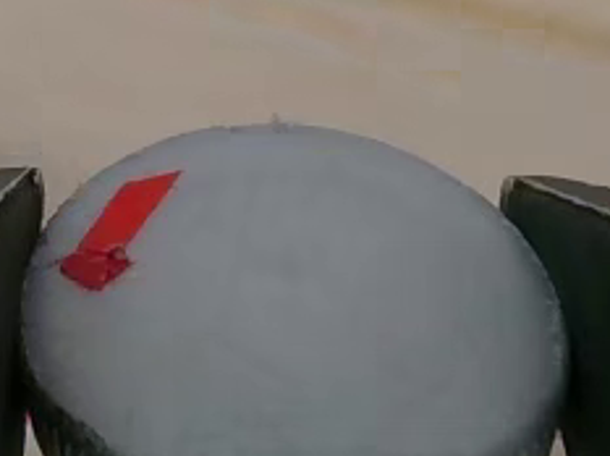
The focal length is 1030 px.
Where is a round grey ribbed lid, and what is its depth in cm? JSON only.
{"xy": [294, 352], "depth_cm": 7.8}
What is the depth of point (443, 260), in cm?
8.7
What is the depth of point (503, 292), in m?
0.086
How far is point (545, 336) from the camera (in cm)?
8.5
